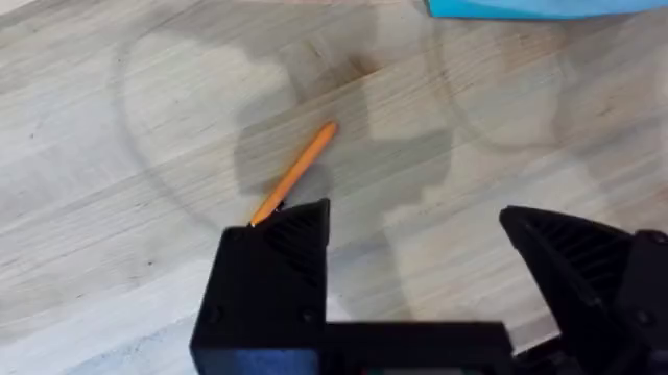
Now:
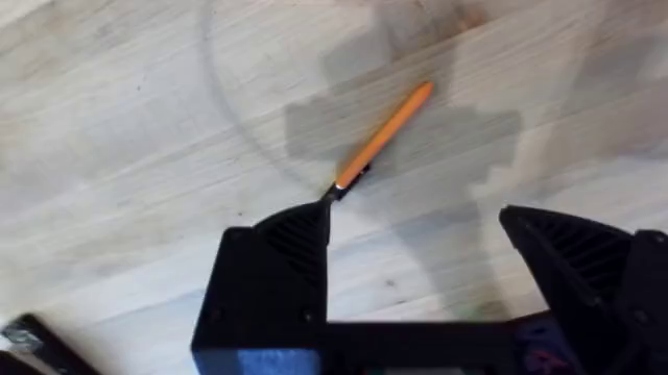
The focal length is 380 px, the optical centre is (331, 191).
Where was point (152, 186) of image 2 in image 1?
[47, 242]
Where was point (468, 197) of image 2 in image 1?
[379, 226]
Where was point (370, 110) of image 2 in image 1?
[280, 150]
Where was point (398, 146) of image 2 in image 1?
[309, 182]
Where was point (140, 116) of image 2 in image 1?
[33, 165]
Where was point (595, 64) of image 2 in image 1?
[466, 105]
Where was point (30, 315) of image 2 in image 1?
out of view
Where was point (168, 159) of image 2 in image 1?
[66, 210]
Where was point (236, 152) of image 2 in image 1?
[145, 198]
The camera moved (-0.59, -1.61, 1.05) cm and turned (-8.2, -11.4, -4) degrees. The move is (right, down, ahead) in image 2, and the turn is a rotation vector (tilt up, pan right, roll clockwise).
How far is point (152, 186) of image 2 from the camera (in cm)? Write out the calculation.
Match in image 1: (47, 242)
Lens distortion: small
With the camera's turn undone = (47, 242) rotated by (8.2, 11.4, 4) degrees = (151, 169)
Disparity in y = 169 - 186 = -17 px
Pixels from centre = 169 - 191 = -22 px
Depth = (focal length * move down - pixels from centre * move ahead) / disparity = (380 * (-1.61) - (-22) * 1.05) / (-17) = (-611.8 - (-23.1)) / (-17) = -588.7 / (-17) = 34.6 cm
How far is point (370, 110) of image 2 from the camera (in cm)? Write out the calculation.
Match in image 1: (280, 150)
Lens distortion: small
With the camera's turn undone = (280, 150) rotated by (8.2, 11.4, 4) degrees = (361, 93)
Disparity in y = 93 - 110 = -17 px
Pixels from centre = 93 - 191 = -98 px
Depth = (focal length * move down - pixels from centre * move ahead) / disparity = (380 * (-1.61) - (-98) * 1.05) / (-17) = (-611.8 - (-102.9)) / (-17) = -508.9 / (-17) = 29.9 cm
